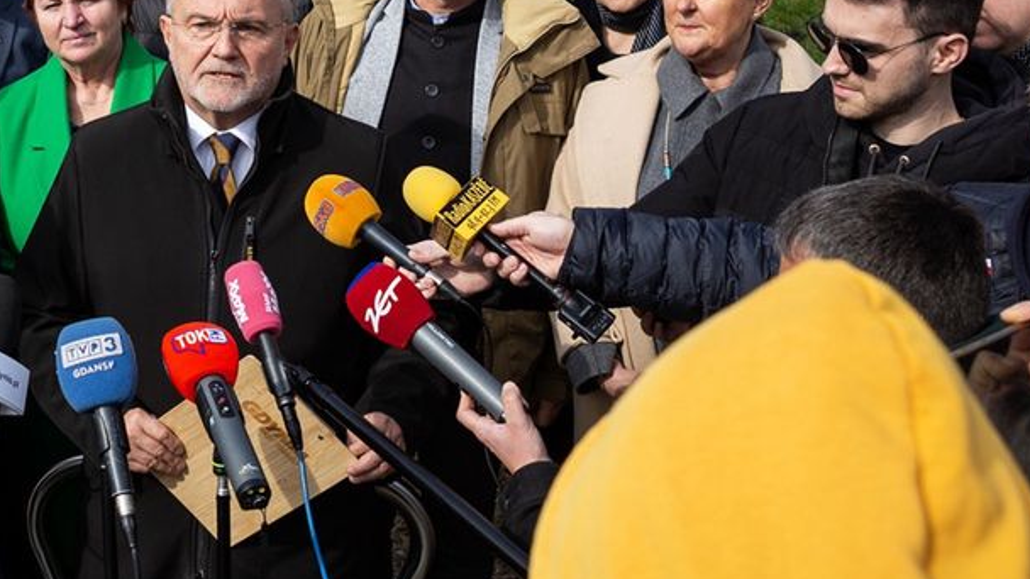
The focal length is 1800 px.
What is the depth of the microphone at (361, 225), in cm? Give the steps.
Opposite edges: (304, 196), (454, 292)
Real size across the view ≈ 32.2 cm
Size in pixels = sqrt((454 - 304)^2 + (292 - 196)^2) = 178 px
Depth = focal length * real size / size in pixels = 1800 * 32.2 / 178 = 325.6 cm
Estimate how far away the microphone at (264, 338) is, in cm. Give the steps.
Opposite edges: (235, 262), (300, 458)
Real size across the view ≈ 33.5 cm
Size in pixels = sqrt((300 - 235)^2 + (458 - 262)^2) = 206 px
Depth = focal length * real size / size in pixels = 1800 * 33.5 / 206 = 292.7 cm
